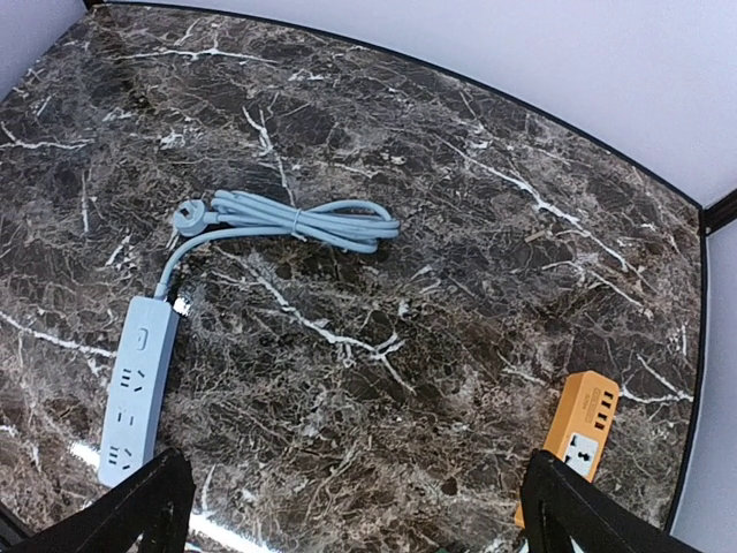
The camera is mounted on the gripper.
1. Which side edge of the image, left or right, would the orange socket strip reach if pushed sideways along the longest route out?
left
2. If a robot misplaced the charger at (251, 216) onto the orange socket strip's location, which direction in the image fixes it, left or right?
left
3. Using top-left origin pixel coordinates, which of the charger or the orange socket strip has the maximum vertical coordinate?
the orange socket strip
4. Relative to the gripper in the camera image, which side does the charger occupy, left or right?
left
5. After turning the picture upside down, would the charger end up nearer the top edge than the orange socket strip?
no
